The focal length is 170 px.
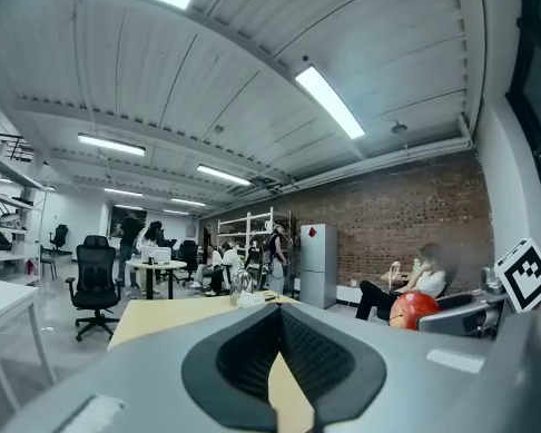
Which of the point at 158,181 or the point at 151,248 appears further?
the point at 158,181

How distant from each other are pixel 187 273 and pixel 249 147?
3.796 m

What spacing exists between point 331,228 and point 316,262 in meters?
0.659

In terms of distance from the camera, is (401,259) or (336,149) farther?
(336,149)

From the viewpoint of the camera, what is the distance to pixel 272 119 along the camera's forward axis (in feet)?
7.271

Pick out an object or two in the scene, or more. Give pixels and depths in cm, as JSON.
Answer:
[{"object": "apple", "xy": [413, 307], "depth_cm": 16.7}]

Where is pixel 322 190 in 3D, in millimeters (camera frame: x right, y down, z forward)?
(1124, -566, 3550)

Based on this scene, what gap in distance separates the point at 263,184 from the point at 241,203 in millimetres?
1367

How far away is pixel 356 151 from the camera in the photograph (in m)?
2.487

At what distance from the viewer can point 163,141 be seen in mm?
2313

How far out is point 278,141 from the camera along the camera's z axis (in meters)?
2.729

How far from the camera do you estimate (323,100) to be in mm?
1405

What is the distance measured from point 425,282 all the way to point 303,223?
2.842 m

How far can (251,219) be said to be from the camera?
14.184 feet

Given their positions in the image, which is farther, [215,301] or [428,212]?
[428,212]

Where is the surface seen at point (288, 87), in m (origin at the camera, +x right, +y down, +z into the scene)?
(0.173, -1.288, 1.446)

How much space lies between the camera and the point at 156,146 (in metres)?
2.754

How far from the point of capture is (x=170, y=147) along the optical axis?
8.797ft
